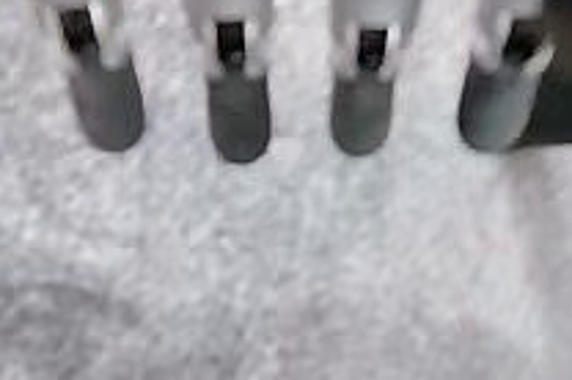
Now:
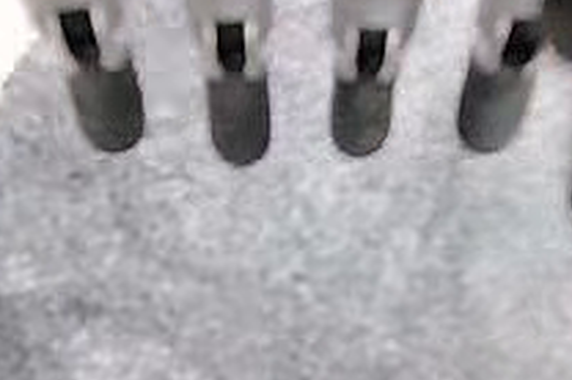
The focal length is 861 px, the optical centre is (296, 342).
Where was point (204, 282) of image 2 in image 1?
[127, 246]
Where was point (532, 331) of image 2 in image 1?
[458, 251]
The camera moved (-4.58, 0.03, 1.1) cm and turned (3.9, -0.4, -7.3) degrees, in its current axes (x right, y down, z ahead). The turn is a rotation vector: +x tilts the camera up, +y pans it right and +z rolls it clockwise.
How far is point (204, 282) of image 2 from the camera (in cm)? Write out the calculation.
In image 1: (127, 246)
Lens distortion: small
With the camera's turn undone = (127, 246) rotated by (-3.9, 0.4, 7.3) degrees = (144, 285)
Shift in x = 144 − 204 = -60 px
Pixels from centre = 144 − 296 = -152 px
Depth = (focal length × move right − pixels from centre × move ahead) ÷ shift = (861 × (-4.58) − (-152) × 1.1) ÷ (-60) = (-3943.38 − (-167.2)) ÷ (-60) = -3776.18 ÷ (-60) = 62.9 cm
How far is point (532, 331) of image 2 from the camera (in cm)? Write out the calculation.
In image 1: (458, 251)
Lens distortion: small
With the camera's turn undone = (458, 251) rotated by (-3.9, 0.4, 7.3) degrees = (470, 331)
Shift in x = 470 − 532 = -62 px
Pixels from centre = 470 − 296 = 174 px
Depth = (focal length × move right − pixels from centre × move ahead) ÷ shift = (861 × (-4.58) − 174 × 1.1) ÷ (-62) = (-3943.38 − 191.4) ÷ (-62) = -4134.78 ÷ (-62) = 66.7 cm
